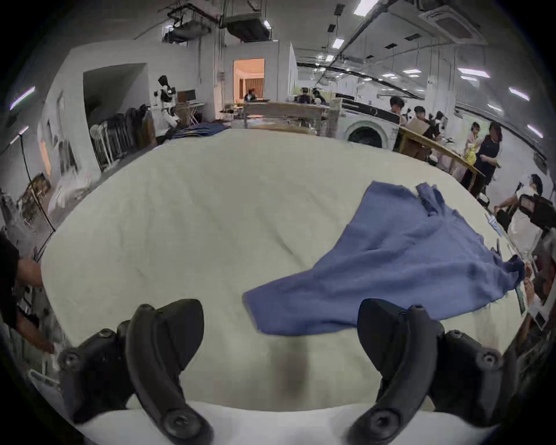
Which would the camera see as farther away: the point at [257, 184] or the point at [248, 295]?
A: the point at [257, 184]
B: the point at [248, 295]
A: the point at [257, 184]
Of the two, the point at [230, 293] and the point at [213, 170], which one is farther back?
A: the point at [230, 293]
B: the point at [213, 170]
B: the point at [213, 170]
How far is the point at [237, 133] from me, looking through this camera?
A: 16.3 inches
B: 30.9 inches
B: 30.9 inches
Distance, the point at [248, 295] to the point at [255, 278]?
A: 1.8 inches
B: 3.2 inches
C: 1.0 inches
C: 1.0 inches
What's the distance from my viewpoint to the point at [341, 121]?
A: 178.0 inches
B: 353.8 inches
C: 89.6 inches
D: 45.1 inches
D: 45.1 inches
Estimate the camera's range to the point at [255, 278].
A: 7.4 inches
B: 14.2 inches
A: 7.4 inches
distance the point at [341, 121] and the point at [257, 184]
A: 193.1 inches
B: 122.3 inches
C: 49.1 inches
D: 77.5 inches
C: 49.1 inches
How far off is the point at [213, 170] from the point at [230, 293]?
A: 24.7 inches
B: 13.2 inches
B: 13.2 inches
